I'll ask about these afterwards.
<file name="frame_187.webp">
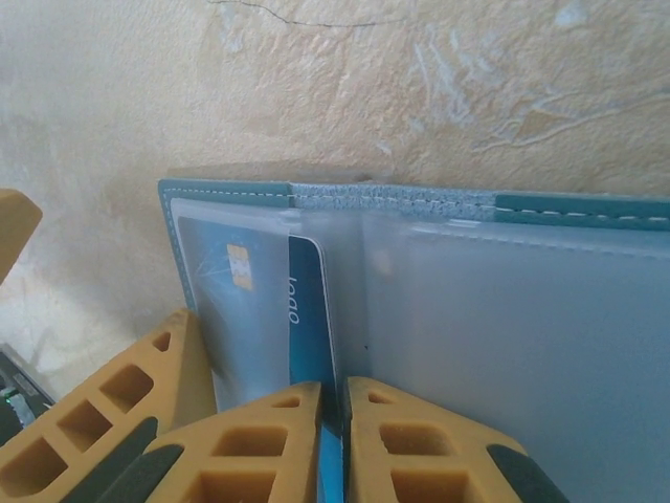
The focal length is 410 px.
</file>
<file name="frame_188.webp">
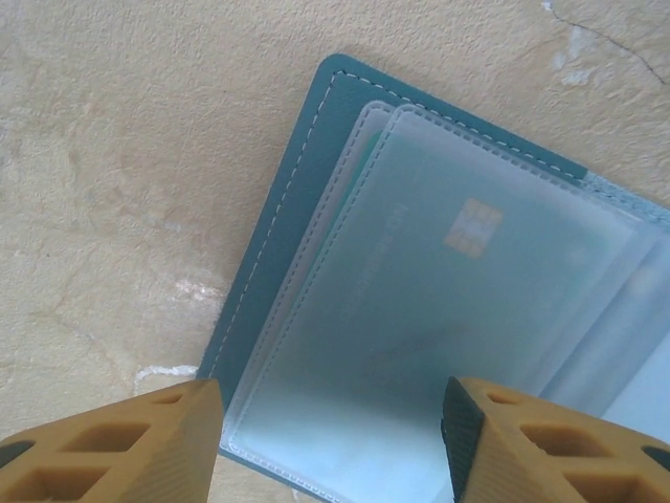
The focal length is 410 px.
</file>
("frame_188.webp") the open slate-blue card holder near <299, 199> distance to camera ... 9.5 cm
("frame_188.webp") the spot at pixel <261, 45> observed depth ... 8.9 cm
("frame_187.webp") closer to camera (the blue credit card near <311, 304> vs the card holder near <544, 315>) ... the card holder
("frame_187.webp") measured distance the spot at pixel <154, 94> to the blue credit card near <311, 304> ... 7.9 cm
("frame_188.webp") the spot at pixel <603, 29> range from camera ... 8.1 cm
